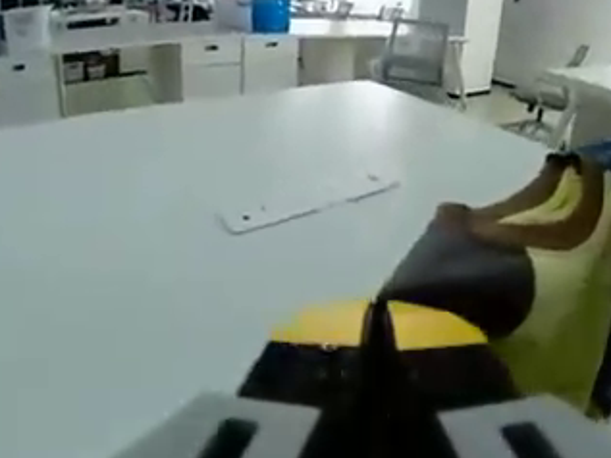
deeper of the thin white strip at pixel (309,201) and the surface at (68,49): the surface at (68,49)
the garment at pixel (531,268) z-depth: 13.6cm
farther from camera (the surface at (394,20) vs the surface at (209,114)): the surface at (394,20)
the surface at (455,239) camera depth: 14.8cm
